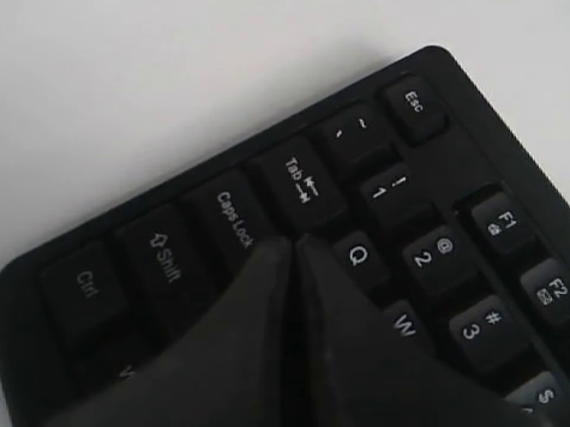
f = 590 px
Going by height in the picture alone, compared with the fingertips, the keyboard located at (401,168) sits higher.
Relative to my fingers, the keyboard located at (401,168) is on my right.
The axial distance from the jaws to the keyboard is 0.04 meters.
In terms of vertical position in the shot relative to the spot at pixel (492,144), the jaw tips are further down.
